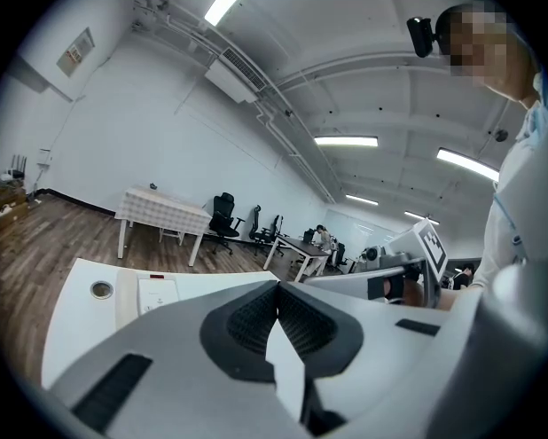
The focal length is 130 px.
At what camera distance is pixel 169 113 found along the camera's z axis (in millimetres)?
1568

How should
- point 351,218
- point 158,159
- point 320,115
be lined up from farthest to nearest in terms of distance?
point 351,218 > point 320,115 > point 158,159

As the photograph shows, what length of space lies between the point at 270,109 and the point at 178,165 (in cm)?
207.1

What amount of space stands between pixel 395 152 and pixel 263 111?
317.5cm

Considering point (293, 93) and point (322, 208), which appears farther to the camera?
point (322, 208)

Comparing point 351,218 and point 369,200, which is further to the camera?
point 351,218

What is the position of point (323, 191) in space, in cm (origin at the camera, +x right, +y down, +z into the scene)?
(194.7, -112.7, 504.7)

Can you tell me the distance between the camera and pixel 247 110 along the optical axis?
252.3 cm

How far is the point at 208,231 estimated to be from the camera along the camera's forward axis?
9.101 ft

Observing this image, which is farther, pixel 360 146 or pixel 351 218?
pixel 351 218

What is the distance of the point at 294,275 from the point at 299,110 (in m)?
3.931

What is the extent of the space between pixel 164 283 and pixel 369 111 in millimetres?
3422

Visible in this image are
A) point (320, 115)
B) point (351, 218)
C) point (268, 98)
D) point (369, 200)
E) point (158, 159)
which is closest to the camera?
point (158, 159)

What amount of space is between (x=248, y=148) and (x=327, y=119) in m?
1.969

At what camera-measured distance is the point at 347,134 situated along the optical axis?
106.56 inches

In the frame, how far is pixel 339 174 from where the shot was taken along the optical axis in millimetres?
5015

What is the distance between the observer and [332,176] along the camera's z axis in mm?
4874

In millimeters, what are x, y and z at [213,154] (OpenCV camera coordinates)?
(-1205, -1277, 2372)

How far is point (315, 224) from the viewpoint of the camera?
602.3 centimetres

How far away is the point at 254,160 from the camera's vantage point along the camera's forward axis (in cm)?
303.6

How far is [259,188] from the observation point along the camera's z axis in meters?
3.374

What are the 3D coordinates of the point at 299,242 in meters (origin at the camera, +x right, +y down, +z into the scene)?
(0.533, 0.490, 2.777)

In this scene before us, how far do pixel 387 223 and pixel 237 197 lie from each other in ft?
18.426
